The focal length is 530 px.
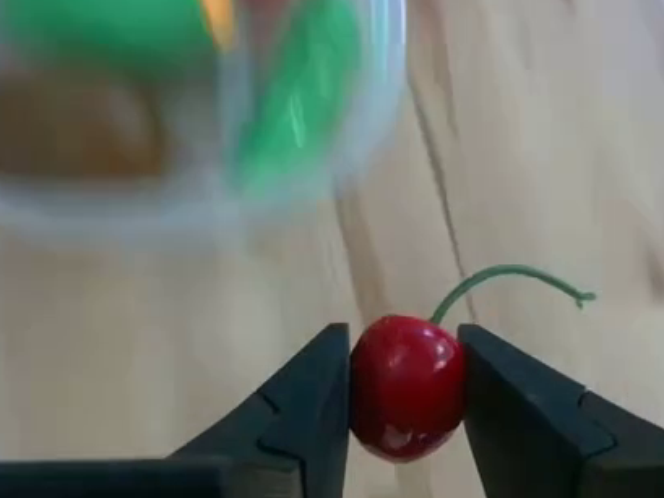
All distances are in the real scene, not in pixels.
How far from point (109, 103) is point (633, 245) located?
21.3cm

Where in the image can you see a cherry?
(406,383)

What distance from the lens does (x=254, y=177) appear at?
0.584 ft

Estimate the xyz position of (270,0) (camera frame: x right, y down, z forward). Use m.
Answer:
(-0.024, -0.100, 0.215)

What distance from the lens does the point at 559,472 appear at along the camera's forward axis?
62 mm

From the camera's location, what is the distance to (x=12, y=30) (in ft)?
0.605

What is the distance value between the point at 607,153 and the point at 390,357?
186 mm

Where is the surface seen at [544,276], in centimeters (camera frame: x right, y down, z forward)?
(9.0, 1.2, 21.7)

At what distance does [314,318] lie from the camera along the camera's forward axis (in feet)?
0.695

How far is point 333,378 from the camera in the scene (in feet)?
0.259

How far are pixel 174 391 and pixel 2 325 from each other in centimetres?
7.0

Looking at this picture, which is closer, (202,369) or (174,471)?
(174,471)

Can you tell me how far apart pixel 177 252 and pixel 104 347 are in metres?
0.046

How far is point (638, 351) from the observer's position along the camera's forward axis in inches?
8.46

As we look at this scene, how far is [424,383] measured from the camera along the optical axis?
0.088 meters

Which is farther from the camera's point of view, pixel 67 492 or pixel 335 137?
pixel 335 137

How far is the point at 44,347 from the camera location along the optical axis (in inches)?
8.19

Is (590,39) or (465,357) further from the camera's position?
(590,39)
